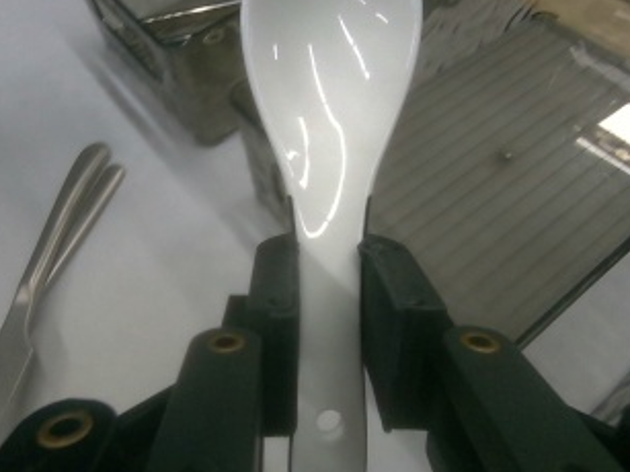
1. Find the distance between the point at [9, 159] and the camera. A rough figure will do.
It's 28 centimetres away.
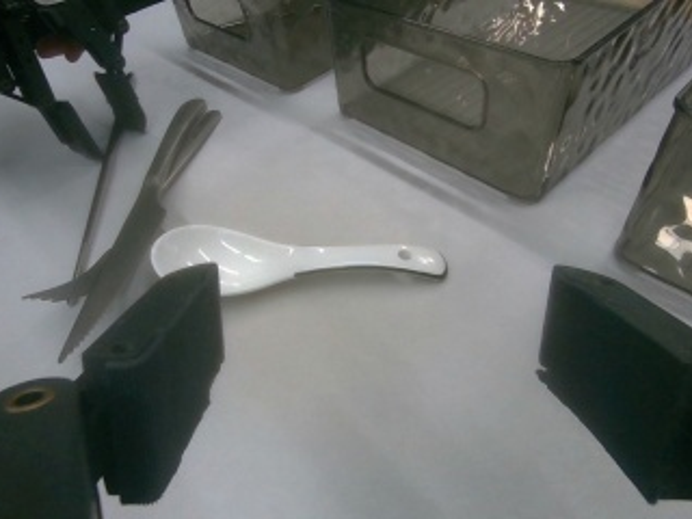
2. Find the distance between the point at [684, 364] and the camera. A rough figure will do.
It's 7 centimetres away.
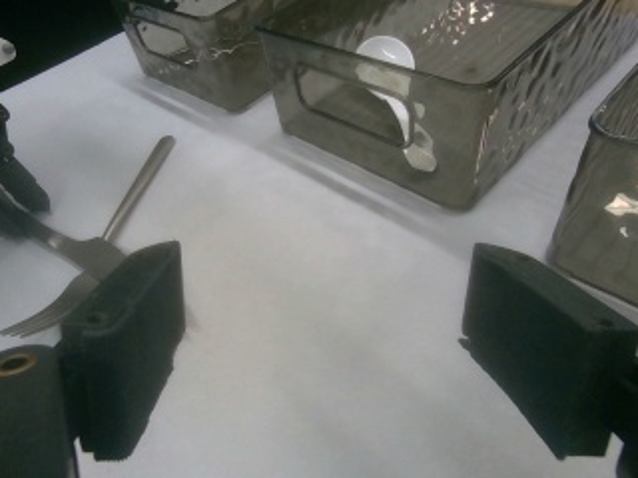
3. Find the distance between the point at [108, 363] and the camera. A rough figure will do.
It's 6 centimetres away.
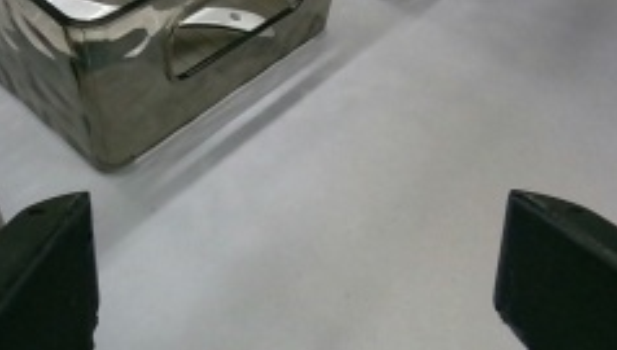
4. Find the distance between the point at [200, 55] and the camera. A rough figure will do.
It's 27 centimetres away.
